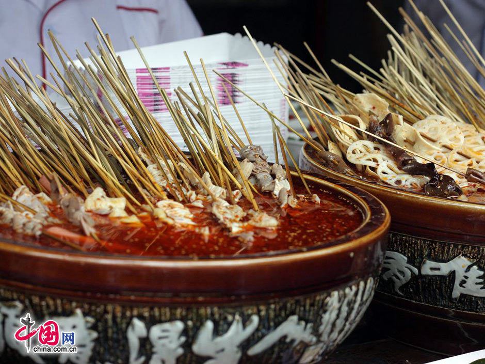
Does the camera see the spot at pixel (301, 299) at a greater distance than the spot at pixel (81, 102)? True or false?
False.
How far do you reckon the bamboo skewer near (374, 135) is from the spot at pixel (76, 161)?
Around 0.326 m.
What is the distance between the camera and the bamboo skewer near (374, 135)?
Around 0.928 m.
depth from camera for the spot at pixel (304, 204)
Around 0.829 m.
